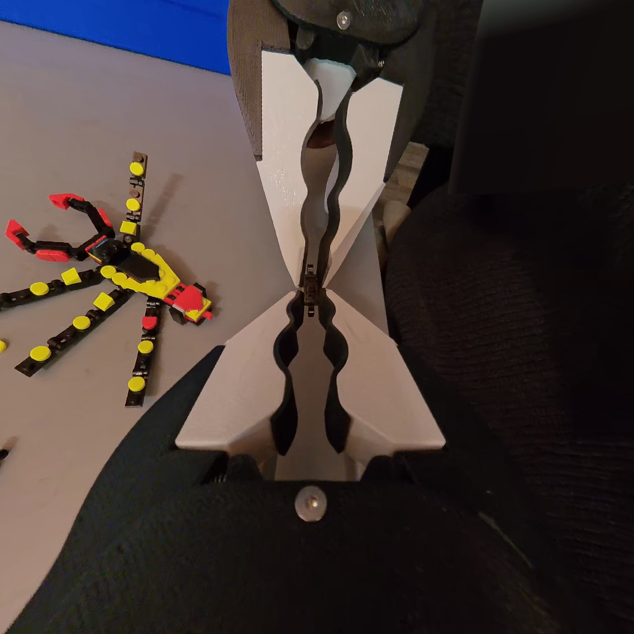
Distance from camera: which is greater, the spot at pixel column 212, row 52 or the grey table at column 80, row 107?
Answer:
The spot at pixel column 212, row 52.
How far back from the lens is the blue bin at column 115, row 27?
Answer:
272 mm.
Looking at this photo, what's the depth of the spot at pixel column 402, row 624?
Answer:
38 mm.
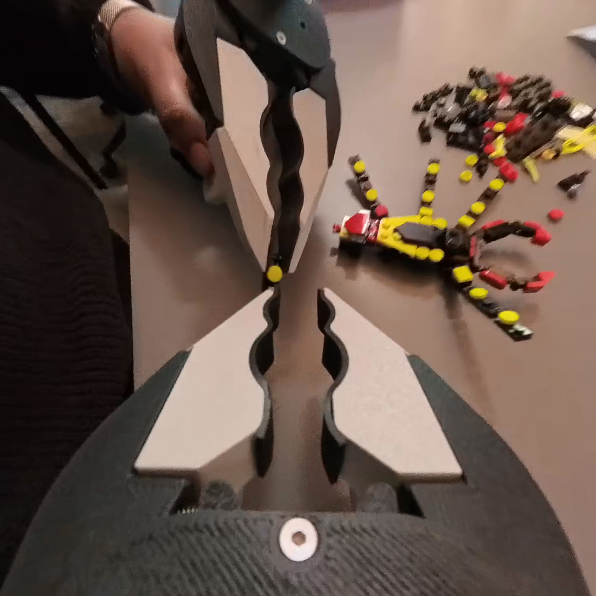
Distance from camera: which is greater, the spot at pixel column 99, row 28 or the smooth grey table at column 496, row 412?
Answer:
The spot at pixel column 99, row 28.
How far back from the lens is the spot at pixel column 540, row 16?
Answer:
342 mm.
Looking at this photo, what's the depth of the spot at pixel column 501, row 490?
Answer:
58 mm.
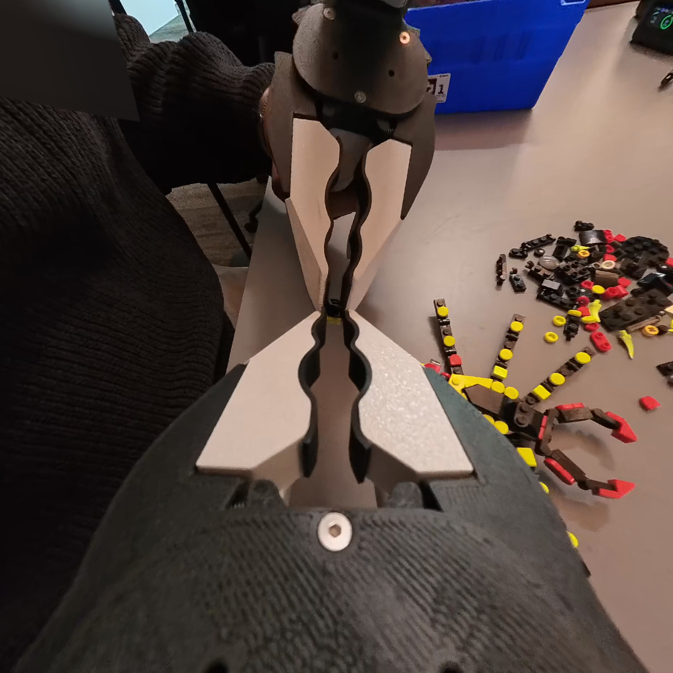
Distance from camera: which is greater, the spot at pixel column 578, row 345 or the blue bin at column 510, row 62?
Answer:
The blue bin at column 510, row 62.
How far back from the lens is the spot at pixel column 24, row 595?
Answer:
140 mm.
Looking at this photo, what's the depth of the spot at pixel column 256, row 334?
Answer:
247 mm.
